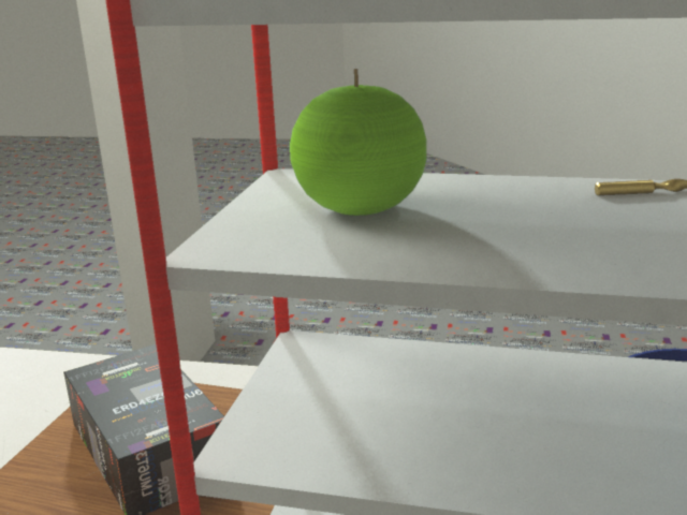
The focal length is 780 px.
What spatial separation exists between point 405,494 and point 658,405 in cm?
19.2

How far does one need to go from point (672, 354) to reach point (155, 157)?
1.625m

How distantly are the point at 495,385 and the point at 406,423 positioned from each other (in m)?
0.078

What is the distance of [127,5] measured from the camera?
361 mm

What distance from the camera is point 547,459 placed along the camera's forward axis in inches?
18.39

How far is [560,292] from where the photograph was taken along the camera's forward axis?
0.366m

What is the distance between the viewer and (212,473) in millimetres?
467

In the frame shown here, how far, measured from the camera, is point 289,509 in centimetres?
63.7

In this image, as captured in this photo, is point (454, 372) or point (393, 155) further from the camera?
point (454, 372)

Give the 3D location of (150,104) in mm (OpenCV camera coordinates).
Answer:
(-512, -406, 2069)

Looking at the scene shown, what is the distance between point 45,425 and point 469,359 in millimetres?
458

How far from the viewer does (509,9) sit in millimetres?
325

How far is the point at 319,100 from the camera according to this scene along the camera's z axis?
17.86 inches

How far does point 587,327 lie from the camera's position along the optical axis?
2599 millimetres

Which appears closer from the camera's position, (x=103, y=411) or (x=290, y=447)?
(x=290, y=447)

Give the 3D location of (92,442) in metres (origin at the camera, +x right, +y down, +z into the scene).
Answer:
(-0.228, 0.169, 0.710)

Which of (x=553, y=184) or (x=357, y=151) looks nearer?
(x=357, y=151)
